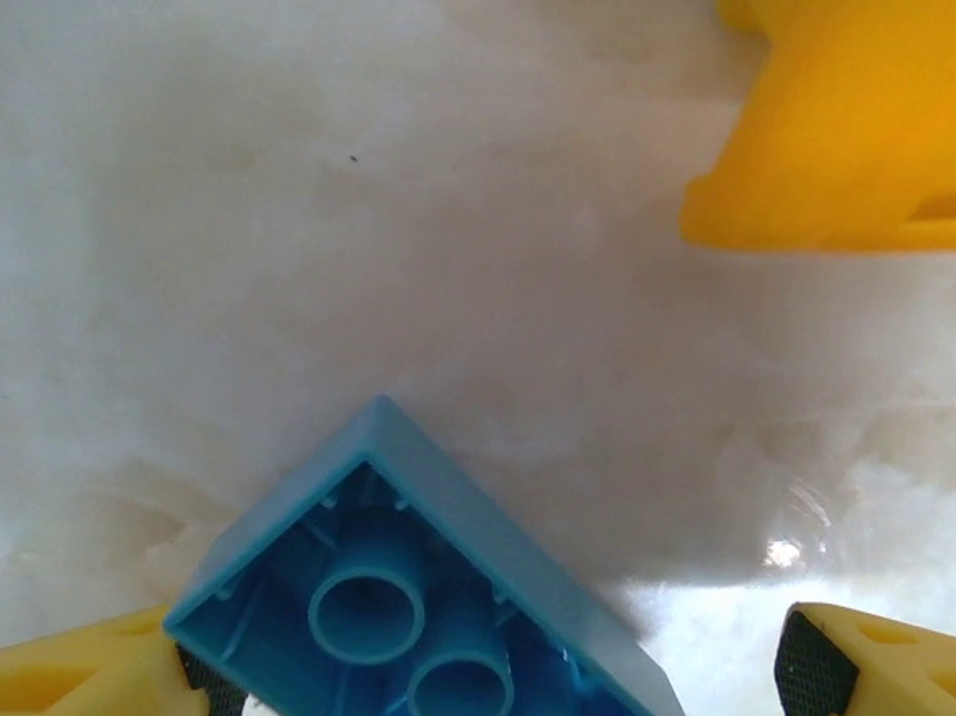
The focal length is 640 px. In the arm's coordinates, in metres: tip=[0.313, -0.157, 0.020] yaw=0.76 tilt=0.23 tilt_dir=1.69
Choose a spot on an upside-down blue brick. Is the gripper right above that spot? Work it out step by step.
Upside-down blue brick: pixel (439, 638)
Where the gripper would land: (513, 631)
Offset right in the picture ≈ -0.012 m
Offset up in the picture ≈ 0.010 m
Picture right, in the arm's axes = (cos(yaw), sin(yaw)) = (cos(0.76), sin(0.76)) = (0.725, 0.689)
Picture up, in the arm's axes = (-sin(yaw), cos(yaw)) = (-0.689, 0.725)
Move = offset right × picture right + offset up × picture up = -0.012 × (0.725, 0.689) + 0.010 × (-0.689, 0.725) = (-0.016, -0.001) m
New position = tip + move = (0.313, -0.157) + (-0.016, -0.001) = (0.297, -0.158) m
Distance to move = √((-0.016)² + (-0.001)²) = 0.016 m
Lined up (within 0.02 m)? 0.016 < 0.02, so yes
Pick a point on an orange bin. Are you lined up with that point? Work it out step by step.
Orange bin: pixel (878, 132)
Where the gripper would land: (513, 631)
Offset right in the picture ≈ 0.021 m
Offset up in the picture ≈ 0.064 m
Picture right, in the arm's axes = (cos(yaw), sin(yaw)) = (cos(0.76), sin(0.76)) = (0.725, 0.689)
Picture up, in the arm's axes = (-sin(yaw), cos(yaw)) = (-0.689, 0.725)
Move = offset right × picture right + offset up × picture up = 0.021 × (0.725, 0.689) + 0.064 × (-0.689, 0.725) = (-0.029, 0.061) m
New position = tip + move = (0.313, -0.157) + (-0.029, 0.061) = (0.284, -0.096) m
Distance to move = √((-0.029)² + 0.061²) = 0.068 m
Lined up (within 0.02 m)? 0.068 ≥ 0.02, so no
